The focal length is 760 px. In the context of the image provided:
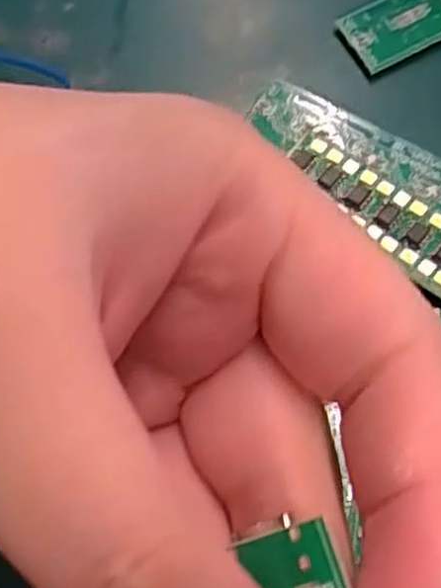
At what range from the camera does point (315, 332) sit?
98 mm

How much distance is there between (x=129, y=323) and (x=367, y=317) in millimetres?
30

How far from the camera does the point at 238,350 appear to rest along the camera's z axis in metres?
0.108

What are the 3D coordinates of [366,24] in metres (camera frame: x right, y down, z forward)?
(0.035, -0.064, 0.195)

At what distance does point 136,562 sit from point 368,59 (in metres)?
0.149

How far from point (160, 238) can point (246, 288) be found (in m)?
0.013

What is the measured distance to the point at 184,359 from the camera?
10.7 cm

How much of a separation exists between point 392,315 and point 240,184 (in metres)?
0.025

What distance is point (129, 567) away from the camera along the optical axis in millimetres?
75

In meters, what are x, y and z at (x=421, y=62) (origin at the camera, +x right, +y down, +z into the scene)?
(0.048, -0.055, 0.194)

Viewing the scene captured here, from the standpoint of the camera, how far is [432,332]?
0.321 ft

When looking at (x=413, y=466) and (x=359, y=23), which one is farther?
(x=359, y=23)

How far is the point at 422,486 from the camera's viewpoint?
0.089m

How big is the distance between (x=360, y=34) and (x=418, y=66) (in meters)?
0.016

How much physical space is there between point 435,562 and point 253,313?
3.8cm

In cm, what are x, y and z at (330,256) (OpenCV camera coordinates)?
(1.4, -0.4, 9.8)

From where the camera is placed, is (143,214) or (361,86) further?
(361,86)

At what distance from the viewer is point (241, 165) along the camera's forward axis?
0.321 ft

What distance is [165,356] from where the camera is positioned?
0.348ft

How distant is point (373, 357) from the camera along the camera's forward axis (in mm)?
97
